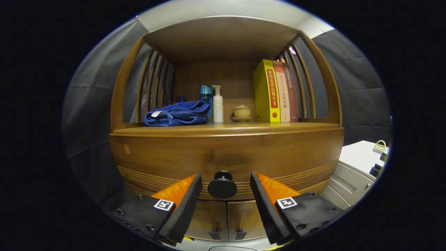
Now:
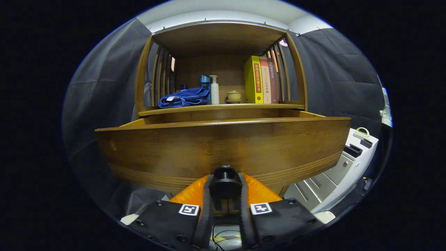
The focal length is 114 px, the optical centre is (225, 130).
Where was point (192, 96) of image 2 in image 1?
[184, 112]
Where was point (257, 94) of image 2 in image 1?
[272, 110]
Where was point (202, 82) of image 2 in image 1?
[202, 94]
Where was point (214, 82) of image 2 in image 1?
[217, 94]
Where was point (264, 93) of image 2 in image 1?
[281, 109]
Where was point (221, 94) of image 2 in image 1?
[226, 109]
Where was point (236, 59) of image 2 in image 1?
[243, 66]
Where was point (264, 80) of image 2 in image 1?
[281, 91]
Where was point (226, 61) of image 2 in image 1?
[232, 68]
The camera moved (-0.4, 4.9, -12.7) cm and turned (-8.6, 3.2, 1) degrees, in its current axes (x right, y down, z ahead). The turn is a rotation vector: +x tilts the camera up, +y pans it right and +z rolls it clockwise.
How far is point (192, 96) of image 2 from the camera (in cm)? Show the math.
Match in image 1: (184, 112)
Lens distortion: too large to triangulate
Estimated depth ≈ 38.5 cm
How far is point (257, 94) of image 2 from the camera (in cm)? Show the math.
Match in image 1: (272, 110)
Lens distortion: too large to triangulate
Estimated depth ≈ 48.1 cm
